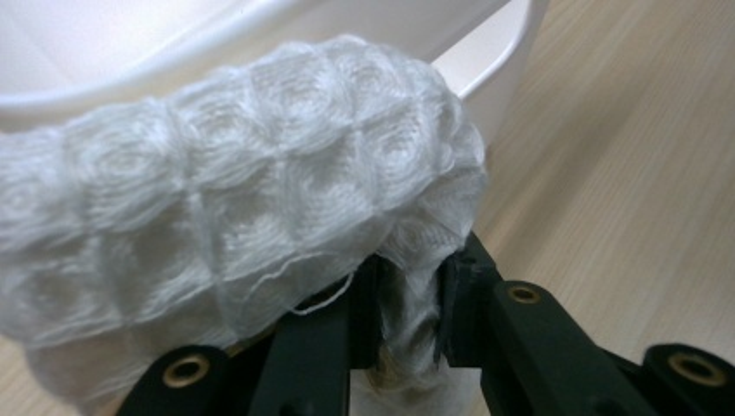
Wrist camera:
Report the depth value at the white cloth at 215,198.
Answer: Approximately 5.9 centimeters.
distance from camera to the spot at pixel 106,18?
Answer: Approximately 25.9 centimeters.
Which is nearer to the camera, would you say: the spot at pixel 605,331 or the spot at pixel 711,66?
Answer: The spot at pixel 605,331.
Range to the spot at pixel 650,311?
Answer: Approximately 17.0 centimeters.
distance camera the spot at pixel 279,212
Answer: Approximately 6.3 centimeters.
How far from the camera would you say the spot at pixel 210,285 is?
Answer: Approximately 6.0 centimeters.
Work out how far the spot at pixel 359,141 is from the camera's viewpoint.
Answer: Approximately 6.5 centimeters.
